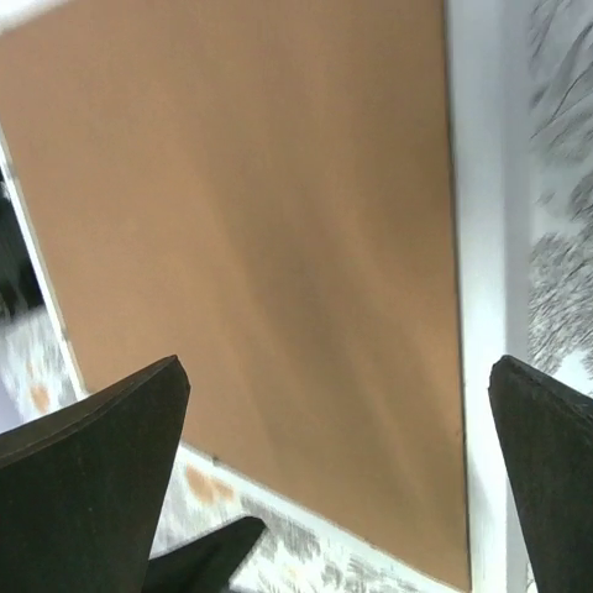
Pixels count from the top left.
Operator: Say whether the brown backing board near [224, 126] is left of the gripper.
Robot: Yes.
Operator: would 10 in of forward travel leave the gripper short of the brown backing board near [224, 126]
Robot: No.
